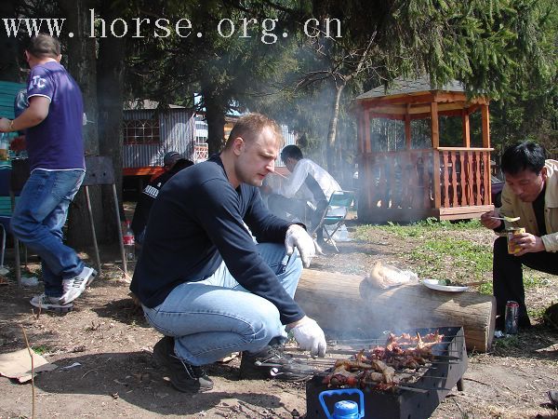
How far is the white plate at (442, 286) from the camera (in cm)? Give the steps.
Edges: (421, 282), (468, 289)
True size ≈ 33.1 cm
Size in pixels = √((468 - 421)² + (289 - 282)²) = 48 px
Focal length ≈ 550 px
Distance from the camera = focal length × true size / size in pixels = 550 × 33.1 / 48 = 379.3 cm
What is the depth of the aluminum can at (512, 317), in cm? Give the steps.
Edges: (511, 300), (510, 335)
True size ≈ 25.5 cm
Size in pixels = √((511 - 510)² + (335 - 300)²) = 35 px
Distance from the camera = focal length × true size / size in pixels = 550 × 25.5 / 35 = 400.7 cm
